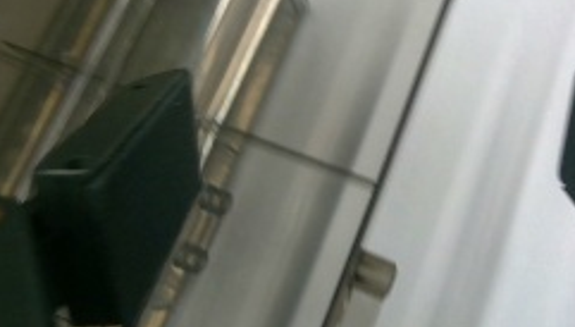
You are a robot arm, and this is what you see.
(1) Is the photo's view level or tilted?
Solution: The view is tilted, with the panel edges running diagonally.
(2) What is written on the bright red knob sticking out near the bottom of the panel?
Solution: The knob is a dull metallic colour, not red, and no writing can be seen on it.
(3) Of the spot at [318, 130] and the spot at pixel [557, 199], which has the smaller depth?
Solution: spot at pixel [557, 199]
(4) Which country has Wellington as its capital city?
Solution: Wellington is the capital of New Zealand.
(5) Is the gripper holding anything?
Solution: No, nothing can be seen held in the gripper.
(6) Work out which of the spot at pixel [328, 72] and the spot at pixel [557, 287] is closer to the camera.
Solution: spot at pixel [557, 287]
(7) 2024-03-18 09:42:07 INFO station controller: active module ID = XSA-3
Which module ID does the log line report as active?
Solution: The active module ID is XSA-3.
